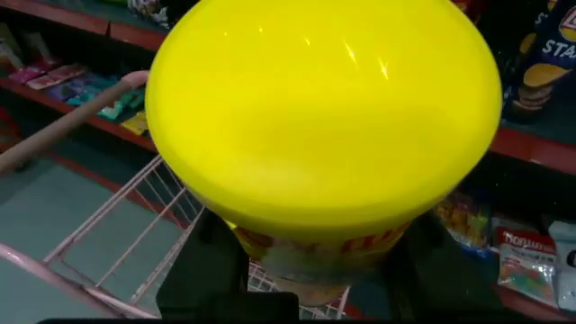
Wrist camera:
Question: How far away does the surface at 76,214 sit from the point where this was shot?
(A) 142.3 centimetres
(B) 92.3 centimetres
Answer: (A) 142.3 centimetres

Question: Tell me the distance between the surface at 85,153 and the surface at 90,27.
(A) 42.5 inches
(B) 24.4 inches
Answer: (A) 42.5 inches

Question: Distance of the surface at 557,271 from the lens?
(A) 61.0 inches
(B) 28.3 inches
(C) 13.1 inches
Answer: (B) 28.3 inches

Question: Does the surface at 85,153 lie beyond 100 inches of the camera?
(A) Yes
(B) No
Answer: (B) No

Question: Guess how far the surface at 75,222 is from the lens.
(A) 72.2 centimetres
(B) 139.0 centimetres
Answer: (B) 139.0 centimetres

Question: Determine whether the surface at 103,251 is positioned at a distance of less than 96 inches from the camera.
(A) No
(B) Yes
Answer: (B) Yes

